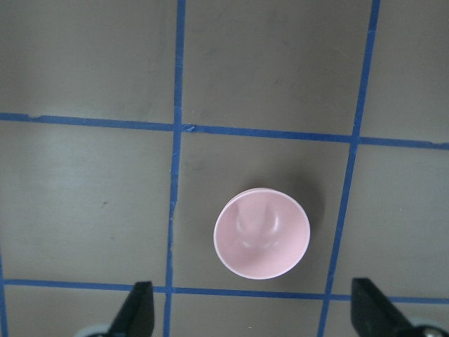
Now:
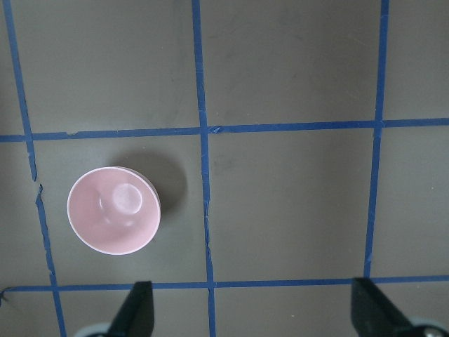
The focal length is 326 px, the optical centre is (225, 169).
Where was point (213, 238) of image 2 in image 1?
[177, 241]
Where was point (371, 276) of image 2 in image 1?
[332, 293]
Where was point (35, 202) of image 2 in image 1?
out of view
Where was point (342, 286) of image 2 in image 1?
[302, 301]
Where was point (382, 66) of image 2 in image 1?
[363, 82]
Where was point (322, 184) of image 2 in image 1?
[293, 196]
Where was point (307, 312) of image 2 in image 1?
[266, 324]
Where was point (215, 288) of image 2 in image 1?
[173, 294]
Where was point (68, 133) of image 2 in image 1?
[30, 116]
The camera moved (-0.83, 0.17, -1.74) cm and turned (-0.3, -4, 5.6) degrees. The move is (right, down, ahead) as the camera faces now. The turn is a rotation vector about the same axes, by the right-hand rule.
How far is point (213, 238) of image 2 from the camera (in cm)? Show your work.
In image 1: (177, 241)
Lens distortion: small
Without the rotation = (177, 241) rotated by (0.3, 4, -5.6) degrees = (207, 242)
Shift in x = 207 - 213 = -6 px, too small to triangulate
Estimated depth ≈ 47.8 cm
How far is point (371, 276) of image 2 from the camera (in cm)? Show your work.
In image 1: (332, 293)
Lens distortion: small
Without the rotation = (332, 293) rotated by (0.3, 4, -5.6) degrees = (370, 282)
Shift in y = 282 - 276 = 6 px, too small to triangulate
Estimated depth ≈ 48.8 cm
